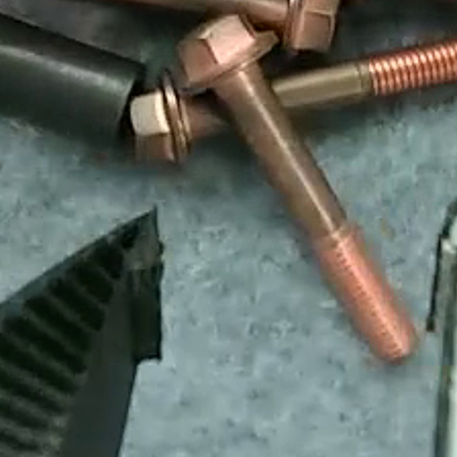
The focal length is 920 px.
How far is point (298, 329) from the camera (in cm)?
18.3
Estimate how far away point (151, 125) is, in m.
0.174
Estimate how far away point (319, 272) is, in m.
0.184
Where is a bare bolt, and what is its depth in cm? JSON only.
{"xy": [302, 17], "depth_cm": 17.6}
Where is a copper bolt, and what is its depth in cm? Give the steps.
Position in the image: (221, 52)
Edges: (210, 23), (364, 339)
Size in the image = sqrt((364 - 210)**2 + (339 - 23)**2) = 352 px
Physical size ~ 6.9 cm
Depth = focal length * physical size / size in the image = 920 * 6.9 / 352 = 18.0 cm
